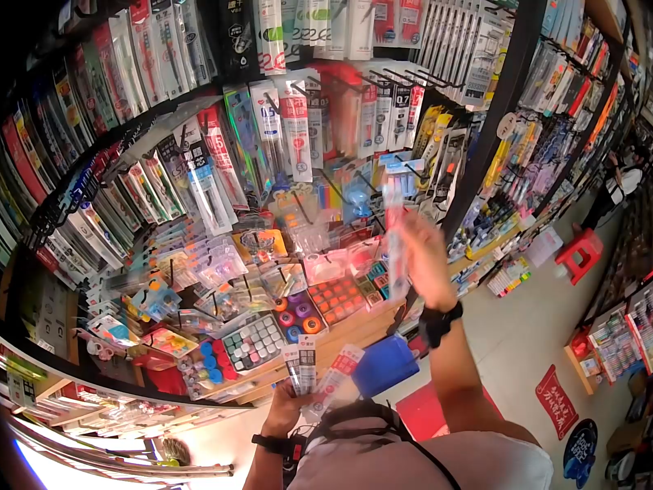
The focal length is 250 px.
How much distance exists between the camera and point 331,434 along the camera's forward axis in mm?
440

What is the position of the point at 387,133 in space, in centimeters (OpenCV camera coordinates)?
(11.6, -22.6, 46.0)

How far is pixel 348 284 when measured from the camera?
2.725 feet

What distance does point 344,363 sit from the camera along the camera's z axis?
0.478 metres

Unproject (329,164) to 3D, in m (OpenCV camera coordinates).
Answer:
(0.004, -0.169, 0.512)

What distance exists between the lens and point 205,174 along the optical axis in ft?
1.048

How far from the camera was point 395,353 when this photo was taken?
1.178m

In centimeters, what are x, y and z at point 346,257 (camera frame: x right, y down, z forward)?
(4.5, 2.7, 57.3)

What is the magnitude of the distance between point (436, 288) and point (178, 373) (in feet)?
2.736

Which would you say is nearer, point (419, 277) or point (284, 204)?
point (419, 277)

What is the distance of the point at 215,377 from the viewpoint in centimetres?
65.7

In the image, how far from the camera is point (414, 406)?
1270 millimetres

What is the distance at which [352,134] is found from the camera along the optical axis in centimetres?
41.1

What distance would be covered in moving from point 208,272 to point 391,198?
12.73 inches

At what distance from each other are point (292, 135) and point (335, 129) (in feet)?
0.329

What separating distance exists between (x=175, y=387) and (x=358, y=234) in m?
0.768

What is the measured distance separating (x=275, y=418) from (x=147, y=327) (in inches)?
13.64

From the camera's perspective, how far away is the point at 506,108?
0.850 feet

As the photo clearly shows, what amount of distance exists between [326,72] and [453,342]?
1.582ft
